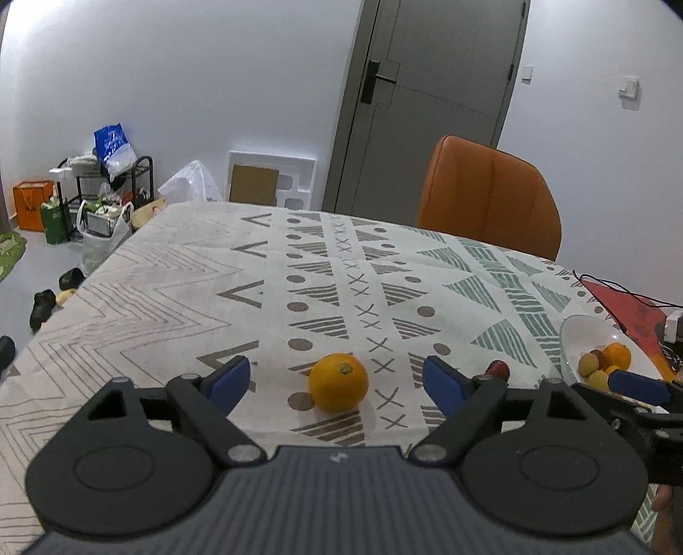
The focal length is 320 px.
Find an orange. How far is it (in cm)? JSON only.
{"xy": [338, 381], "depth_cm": 18.8}
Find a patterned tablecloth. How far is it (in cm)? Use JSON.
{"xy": [171, 282], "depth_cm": 27.3}
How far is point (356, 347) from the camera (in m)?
0.24
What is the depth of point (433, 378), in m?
0.13
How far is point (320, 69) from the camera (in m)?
1.29
